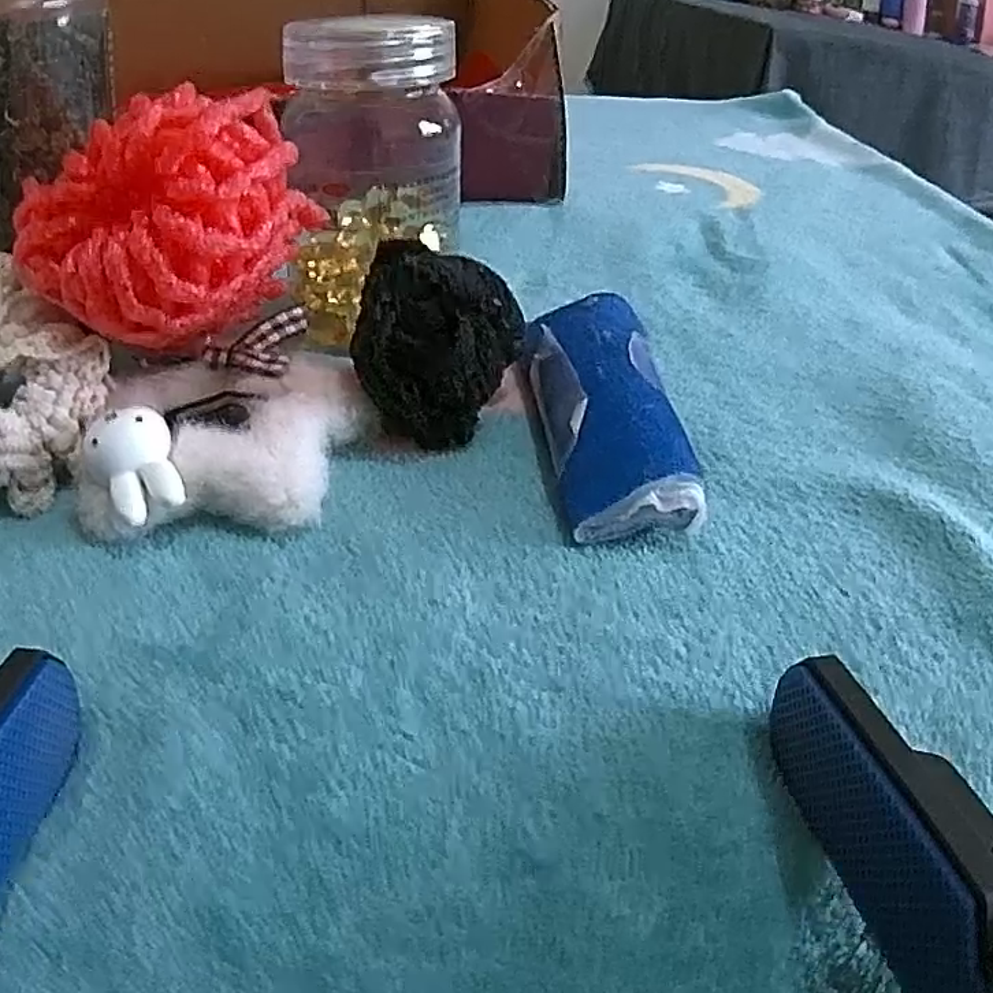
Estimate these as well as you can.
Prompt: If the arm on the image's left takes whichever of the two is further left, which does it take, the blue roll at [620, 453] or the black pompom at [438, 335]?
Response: the black pompom

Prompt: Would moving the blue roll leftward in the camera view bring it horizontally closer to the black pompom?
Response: yes

